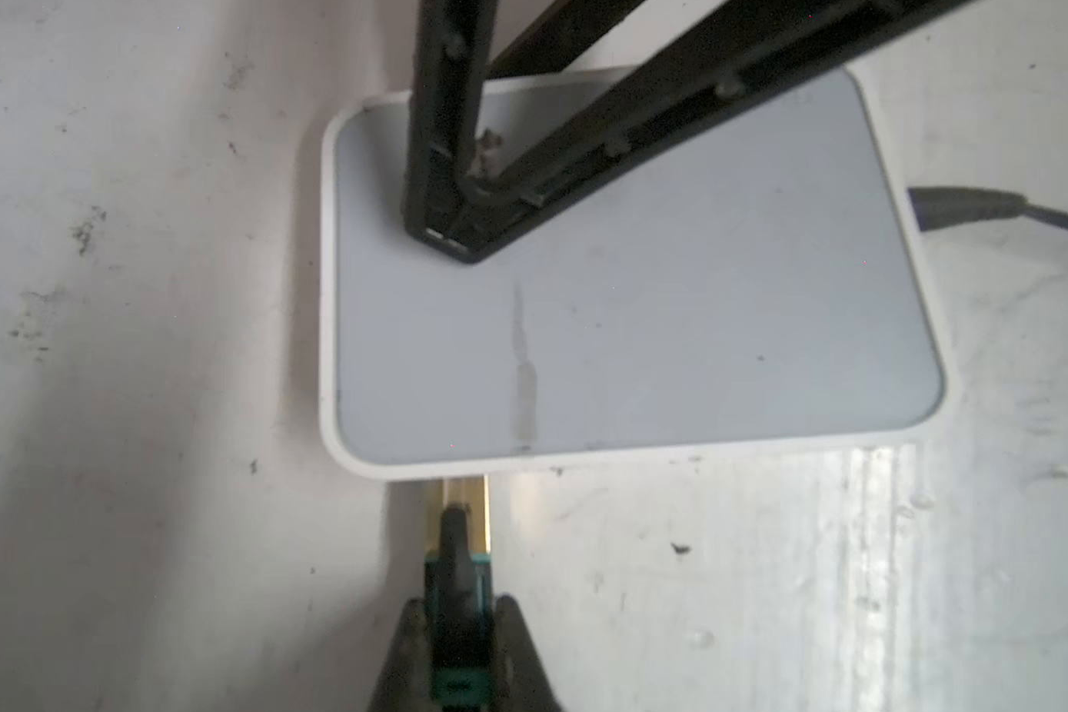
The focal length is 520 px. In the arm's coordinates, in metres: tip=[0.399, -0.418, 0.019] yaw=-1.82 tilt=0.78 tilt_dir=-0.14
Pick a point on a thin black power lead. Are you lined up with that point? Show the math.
Thin black power lead: pixel (966, 207)
Where the gripper would land if lowered vertically: (453, 623)
Error right in the picture ≈ 0.107 m
Error up in the picture ≈ 0.074 m
Picture right, in the arm's axes = (cos(yaw), sin(yaw)) = (cos(-1.82), sin(-1.82)) = (-0.247, -0.969)
Picture up, in the arm's axes = (-sin(yaw), cos(yaw)) = (0.969, -0.247)
Move = error right · picture right + error up · picture up = 0.107 · (-0.247, -0.969) + 0.074 · (0.969, -0.247) = (0.045, -0.122) m
Target = tip + move = (0.399, -0.418) + (0.045, -0.122) = (0.444, -0.540) m
Length of the move = √(0.045² + (-0.122)²) = 0.130 m
Lined up (within 0.02 m)? 0.130 ≥ 0.02, so no
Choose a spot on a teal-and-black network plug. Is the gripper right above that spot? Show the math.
Teal-and-black network plug: pixel (457, 567)
Where the gripper would land if lowered vertically: (453, 623)
Error right in the picture ≈ 0.002 m
Error up in the picture ≈ 0.010 m
Picture right, in the arm's axes = (cos(yaw), sin(yaw)) = (cos(-1.82), sin(-1.82)) = (-0.247, -0.969)
Picture up, in the arm's axes = (-sin(yaw), cos(yaw)) = (0.969, -0.247)
Move = error right · picture right + error up · picture up = 0.002 · (-0.247, -0.969) + 0.010 · (0.969, -0.247) = (0.009, -0.004) m
Target = tip + move = (0.399, -0.418) + (0.009, -0.004) = (0.408, -0.422) m
Length of the move = √(0.009² + (-0.004)²) = 0.010 m
Lined up (within 0.02 m)? 0.010 < 0.02, so yes
